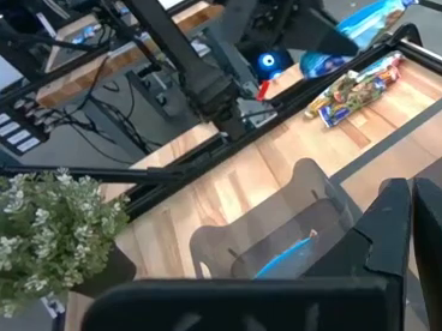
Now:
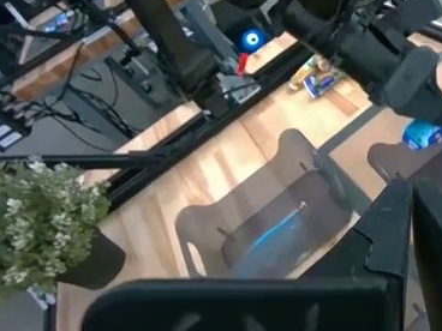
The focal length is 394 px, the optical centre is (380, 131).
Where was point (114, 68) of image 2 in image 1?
[132, 80]
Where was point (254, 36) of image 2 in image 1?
[269, 58]
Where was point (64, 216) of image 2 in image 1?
[86, 228]
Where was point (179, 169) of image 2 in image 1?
[194, 188]
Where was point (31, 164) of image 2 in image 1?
[59, 176]
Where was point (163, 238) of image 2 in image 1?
[175, 255]
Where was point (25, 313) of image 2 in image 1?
[36, 322]
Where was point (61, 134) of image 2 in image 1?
[78, 143]
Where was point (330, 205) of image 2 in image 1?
[340, 235]
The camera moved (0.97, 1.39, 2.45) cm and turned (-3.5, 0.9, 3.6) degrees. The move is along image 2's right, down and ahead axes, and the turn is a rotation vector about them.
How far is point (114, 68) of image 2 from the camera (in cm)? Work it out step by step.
In image 1: (132, 80)
Lens distortion: small
Corrected for the turn = (132, 80) rotated by (3.5, -0.9, -3.6) degrees = (118, 71)
Parallax in x = 118 − 114 = 4 px, too small to triangulate
Depth ≈ 218.6 cm
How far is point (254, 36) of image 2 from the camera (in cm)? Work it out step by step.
In image 1: (269, 58)
Lens distortion: small
Corrected for the turn = (269, 58) rotated by (3.5, -0.9, -3.6) degrees = (256, 40)
Parallax in y = 40 − 36 = 4 px, too small to triangulate
Depth ≈ 204.8 cm
